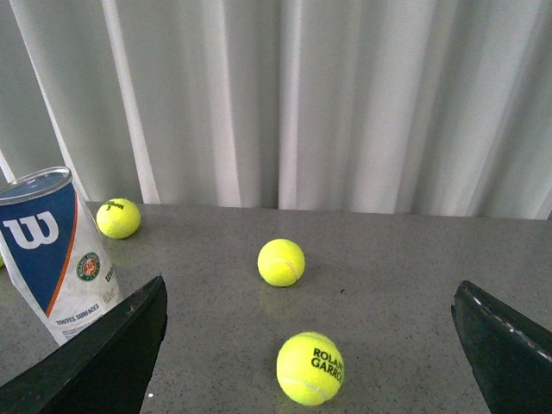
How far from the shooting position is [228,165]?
0.662 m

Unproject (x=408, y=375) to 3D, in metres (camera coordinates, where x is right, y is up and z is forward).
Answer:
(0.147, -0.183, 0.378)

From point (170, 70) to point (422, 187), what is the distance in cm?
53.9

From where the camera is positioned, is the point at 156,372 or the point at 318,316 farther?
the point at 318,316

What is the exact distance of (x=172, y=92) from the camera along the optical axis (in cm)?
61.9

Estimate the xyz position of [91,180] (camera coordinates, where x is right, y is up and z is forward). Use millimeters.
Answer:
(-381, 63, 706)

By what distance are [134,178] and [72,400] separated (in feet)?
2.373

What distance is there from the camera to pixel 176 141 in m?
0.670

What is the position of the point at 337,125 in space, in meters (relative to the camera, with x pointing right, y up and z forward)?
(0.113, 0.159, 0.636)

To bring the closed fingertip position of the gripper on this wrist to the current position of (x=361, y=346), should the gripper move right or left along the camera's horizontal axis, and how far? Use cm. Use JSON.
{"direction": "right", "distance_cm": 9.5}

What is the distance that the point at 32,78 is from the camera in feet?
1.984

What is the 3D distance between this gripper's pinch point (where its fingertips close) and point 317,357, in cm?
24.8

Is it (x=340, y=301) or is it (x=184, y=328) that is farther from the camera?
(x=340, y=301)

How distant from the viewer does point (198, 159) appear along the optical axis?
70.0cm

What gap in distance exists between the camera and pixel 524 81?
1.883ft

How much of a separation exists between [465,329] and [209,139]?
62.2 cm

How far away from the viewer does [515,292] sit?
19.63 inches

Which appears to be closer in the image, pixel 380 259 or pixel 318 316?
pixel 318 316

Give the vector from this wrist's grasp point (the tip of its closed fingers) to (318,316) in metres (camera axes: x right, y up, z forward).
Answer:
(0.048, -0.117, 0.351)

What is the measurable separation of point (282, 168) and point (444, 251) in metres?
0.325

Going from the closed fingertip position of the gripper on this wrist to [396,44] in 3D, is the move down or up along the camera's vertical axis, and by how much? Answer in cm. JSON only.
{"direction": "up", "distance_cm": 28.4}

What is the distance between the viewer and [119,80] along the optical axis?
577 mm

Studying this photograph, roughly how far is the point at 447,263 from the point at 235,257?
345mm

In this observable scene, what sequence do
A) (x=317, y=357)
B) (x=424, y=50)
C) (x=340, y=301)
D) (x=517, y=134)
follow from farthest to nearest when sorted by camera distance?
(x=517, y=134) → (x=424, y=50) → (x=340, y=301) → (x=317, y=357)

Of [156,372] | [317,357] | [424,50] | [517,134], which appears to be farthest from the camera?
[517,134]

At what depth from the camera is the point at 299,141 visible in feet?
2.015

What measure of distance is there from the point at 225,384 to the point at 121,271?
0.266m
